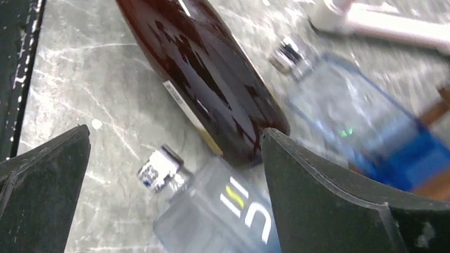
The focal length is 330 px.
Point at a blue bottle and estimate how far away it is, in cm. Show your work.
Pixel: (363, 123)
Endpoints: (332, 145), (380, 88)
Size in pixels = √((380 - 332)² + (145 - 88)²) = 75 px
Real size ≈ 6.4 cm
Depth = focal length × real size / size in pixels = 330 × 6.4 / 75 = 28.2 cm
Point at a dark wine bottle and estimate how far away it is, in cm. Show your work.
Pixel: (214, 85)
Endpoints: (149, 61), (218, 15)
Size in pixels = √((218 - 149)² + (61 - 15)²) = 83 px
Real size ≈ 6.6 cm
Depth = focal length × real size / size in pixels = 330 × 6.6 / 83 = 26.2 cm
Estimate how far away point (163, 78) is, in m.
0.27
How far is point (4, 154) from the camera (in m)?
0.32
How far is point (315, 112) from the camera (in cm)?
28.7
